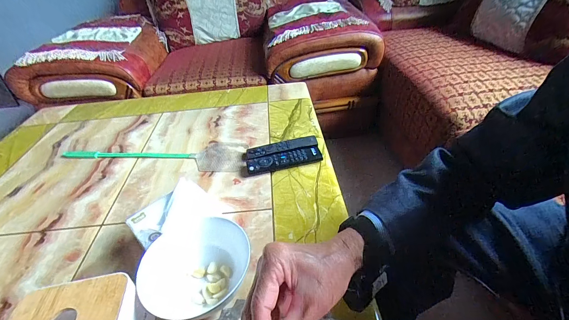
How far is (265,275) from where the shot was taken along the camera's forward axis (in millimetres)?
243

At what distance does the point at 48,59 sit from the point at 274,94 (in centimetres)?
99.4

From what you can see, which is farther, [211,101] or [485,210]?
[211,101]

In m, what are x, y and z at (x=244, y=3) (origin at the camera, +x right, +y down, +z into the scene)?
(-0.222, -0.869, 1.514)

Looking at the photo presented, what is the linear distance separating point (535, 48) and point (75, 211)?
60.71 inches

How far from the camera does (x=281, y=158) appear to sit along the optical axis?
584 millimetres

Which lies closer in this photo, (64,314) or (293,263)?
(293,263)

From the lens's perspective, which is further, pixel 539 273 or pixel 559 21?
pixel 559 21

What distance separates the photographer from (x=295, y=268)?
0.248 metres

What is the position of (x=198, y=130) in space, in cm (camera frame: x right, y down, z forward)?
(-22.9, -7.8, 72.6)

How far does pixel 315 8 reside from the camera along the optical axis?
1.397 meters

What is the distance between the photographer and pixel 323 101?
4.314 feet

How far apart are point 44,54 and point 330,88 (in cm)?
121.3

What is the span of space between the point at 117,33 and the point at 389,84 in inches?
53.72

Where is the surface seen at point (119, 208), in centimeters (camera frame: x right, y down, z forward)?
(-32.2, 9.4, 53.0)

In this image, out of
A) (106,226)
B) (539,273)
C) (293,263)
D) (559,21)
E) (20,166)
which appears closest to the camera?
(293,263)

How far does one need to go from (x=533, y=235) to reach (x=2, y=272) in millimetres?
803

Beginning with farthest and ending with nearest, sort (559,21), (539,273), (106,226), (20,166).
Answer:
(559,21), (20,166), (106,226), (539,273)

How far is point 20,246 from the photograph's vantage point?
1.573 feet

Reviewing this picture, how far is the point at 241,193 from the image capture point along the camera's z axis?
0.539 metres

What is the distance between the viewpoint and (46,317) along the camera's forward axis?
0.287 m

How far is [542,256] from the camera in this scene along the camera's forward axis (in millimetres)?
373

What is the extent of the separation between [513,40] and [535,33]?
2.65 inches
